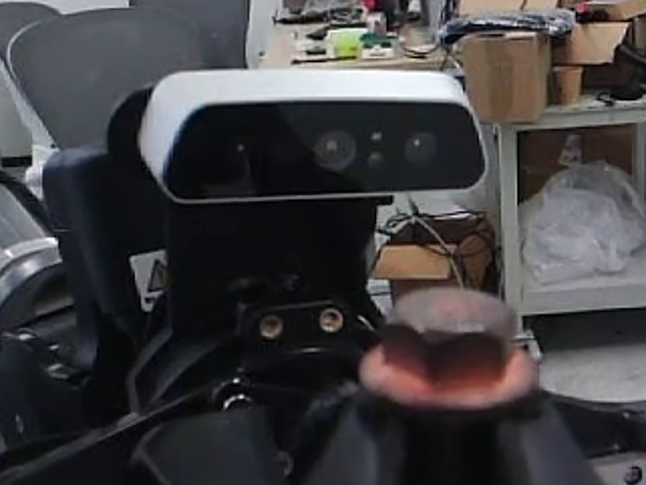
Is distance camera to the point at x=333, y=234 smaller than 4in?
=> no
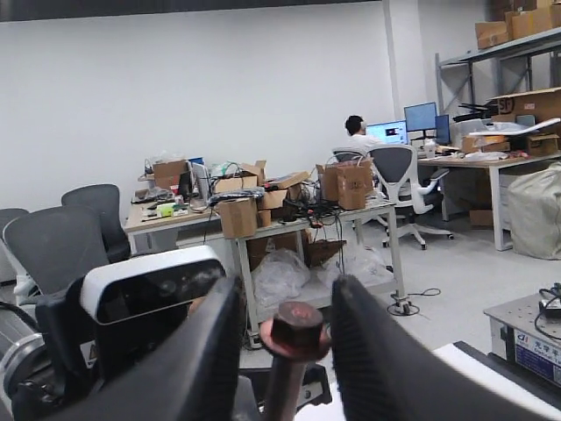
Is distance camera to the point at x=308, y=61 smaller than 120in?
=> no
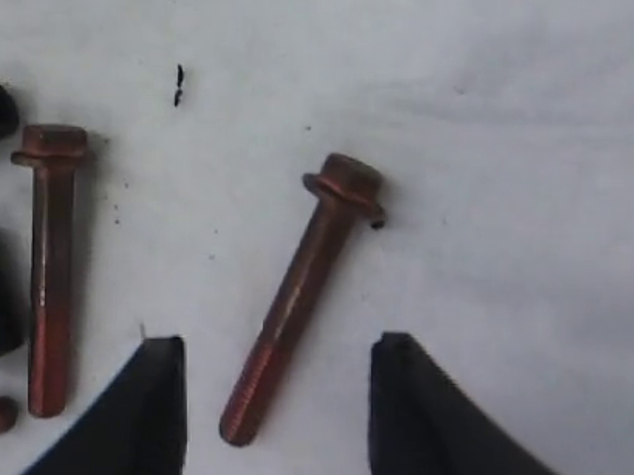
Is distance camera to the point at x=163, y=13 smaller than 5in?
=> no
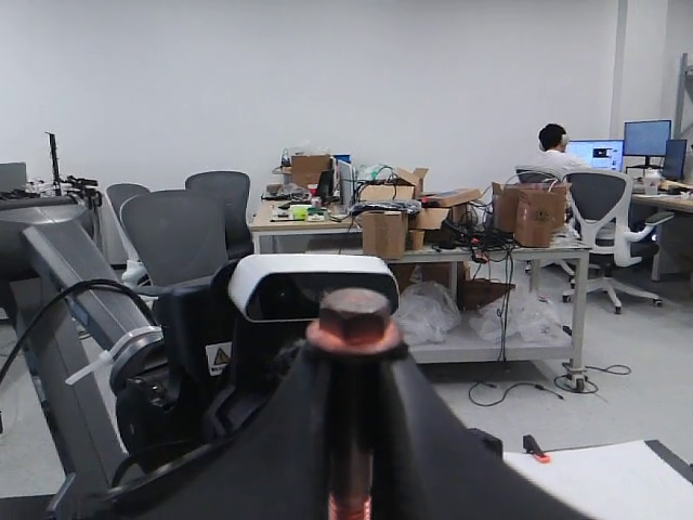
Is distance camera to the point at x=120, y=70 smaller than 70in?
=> no
